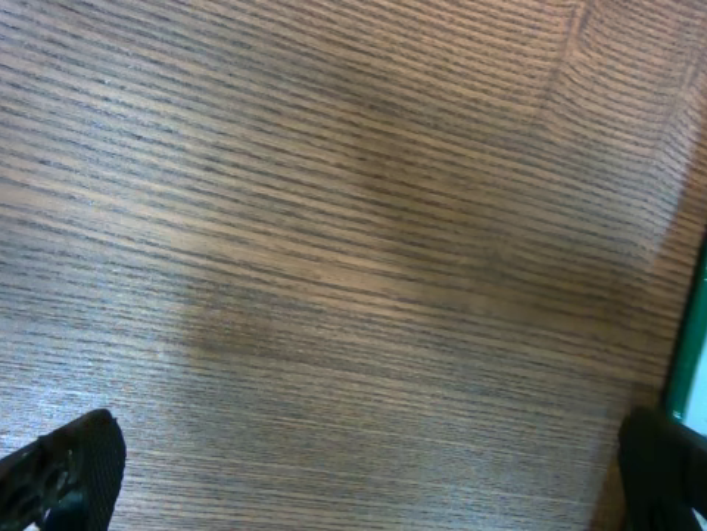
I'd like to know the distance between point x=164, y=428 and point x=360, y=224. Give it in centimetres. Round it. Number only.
8
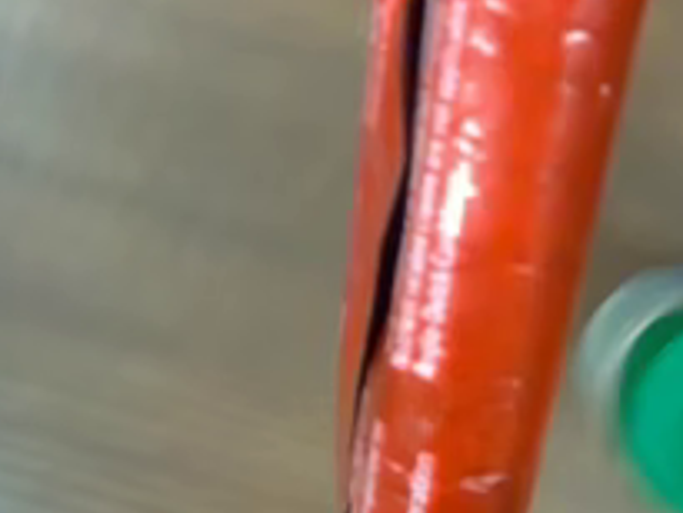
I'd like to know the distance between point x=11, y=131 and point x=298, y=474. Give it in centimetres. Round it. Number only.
16
